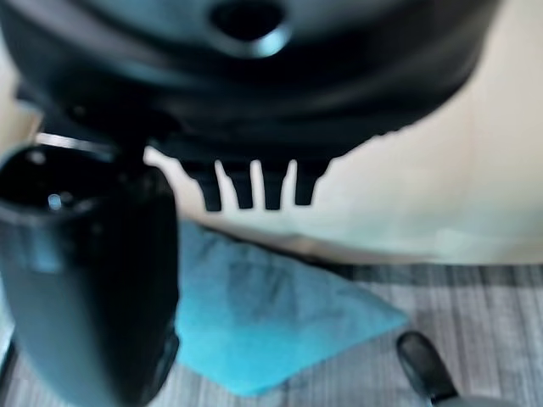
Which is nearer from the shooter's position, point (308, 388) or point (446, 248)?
point (446, 248)

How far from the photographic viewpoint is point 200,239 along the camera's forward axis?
39.6cm

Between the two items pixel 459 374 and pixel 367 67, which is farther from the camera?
pixel 459 374

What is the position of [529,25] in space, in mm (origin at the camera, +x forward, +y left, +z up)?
(220, -233, 168)

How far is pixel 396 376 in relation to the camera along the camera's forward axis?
53.4cm

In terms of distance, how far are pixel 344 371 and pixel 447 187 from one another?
1.622ft

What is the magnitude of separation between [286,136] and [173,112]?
1.11 inches

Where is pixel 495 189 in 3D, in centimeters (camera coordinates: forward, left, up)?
(26.8, -23.7, 2.4)

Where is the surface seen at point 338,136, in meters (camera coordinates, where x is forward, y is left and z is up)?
(0.069, -0.018, 0.021)

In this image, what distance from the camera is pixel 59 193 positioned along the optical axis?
61mm

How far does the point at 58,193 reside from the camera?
6.1cm

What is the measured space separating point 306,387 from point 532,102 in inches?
25.81

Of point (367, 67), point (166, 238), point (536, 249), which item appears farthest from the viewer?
point (536, 249)

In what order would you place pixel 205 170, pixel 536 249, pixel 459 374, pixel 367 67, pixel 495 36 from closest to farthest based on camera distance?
pixel 367 67 < pixel 205 170 < pixel 495 36 < pixel 536 249 < pixel 459 374

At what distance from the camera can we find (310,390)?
1.962 feet

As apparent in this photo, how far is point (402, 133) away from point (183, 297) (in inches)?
14.64

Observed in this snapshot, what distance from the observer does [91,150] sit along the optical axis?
0.203 feet

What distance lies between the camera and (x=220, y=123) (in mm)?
60

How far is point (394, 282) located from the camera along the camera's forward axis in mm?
594

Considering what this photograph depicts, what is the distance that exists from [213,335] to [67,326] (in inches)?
15.50

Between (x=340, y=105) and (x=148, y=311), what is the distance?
0.08 meters

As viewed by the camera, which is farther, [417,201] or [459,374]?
[459,374]

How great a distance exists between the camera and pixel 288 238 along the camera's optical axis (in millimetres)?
413
